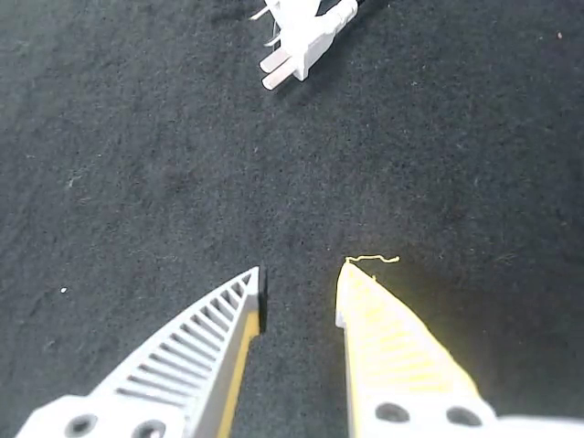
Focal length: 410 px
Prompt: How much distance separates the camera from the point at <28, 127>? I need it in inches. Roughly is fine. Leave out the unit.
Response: 8

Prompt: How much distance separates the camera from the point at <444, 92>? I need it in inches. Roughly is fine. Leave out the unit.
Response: 7

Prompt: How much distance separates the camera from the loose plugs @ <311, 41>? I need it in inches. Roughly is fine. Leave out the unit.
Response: 7

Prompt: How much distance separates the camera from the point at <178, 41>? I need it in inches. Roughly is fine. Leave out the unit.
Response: 8

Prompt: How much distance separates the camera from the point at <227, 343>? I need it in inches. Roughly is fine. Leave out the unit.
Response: 4

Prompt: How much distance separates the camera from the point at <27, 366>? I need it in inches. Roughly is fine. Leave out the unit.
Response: 7

